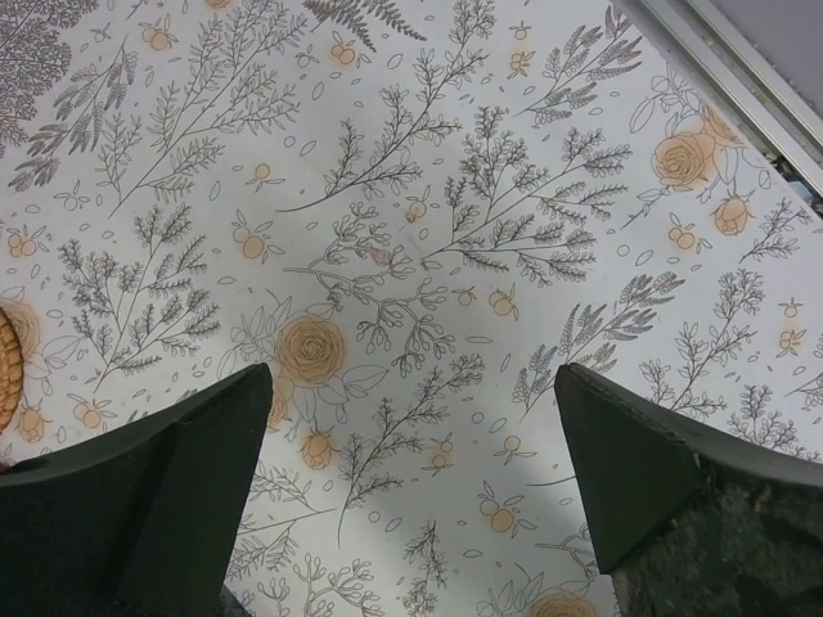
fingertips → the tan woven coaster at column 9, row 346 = 0.272 m
